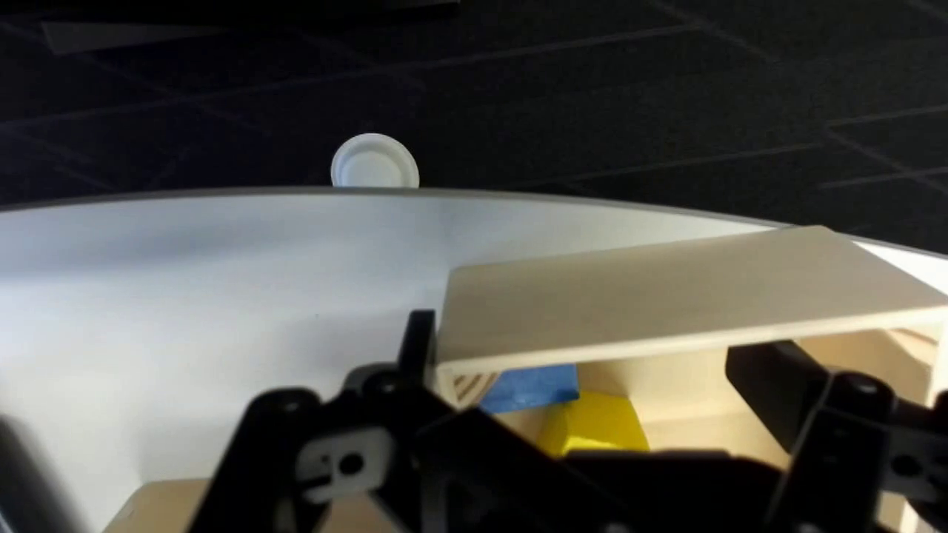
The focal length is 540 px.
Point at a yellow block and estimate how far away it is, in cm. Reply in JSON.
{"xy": [590, 423], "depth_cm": 21.2}
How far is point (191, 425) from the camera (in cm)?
22.9
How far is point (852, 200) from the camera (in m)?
1.001
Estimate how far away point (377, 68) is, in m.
0.890
